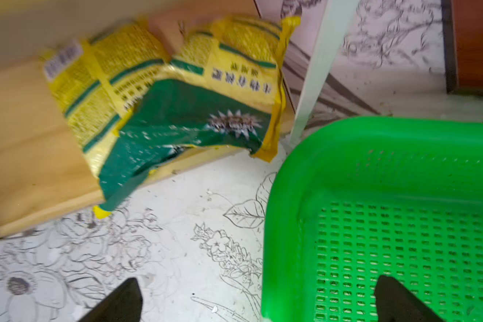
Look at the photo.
In standard image coordinates, is the x value of the barcode greater than half the image width? Answer: no
Is the barcode neither left of the centre nor in the exact middle of the photo? Answer: no
Starting at the middle of the photo, does the path to the green basket at (x=475, y=210) head towards or away from the left border? Answer: away from
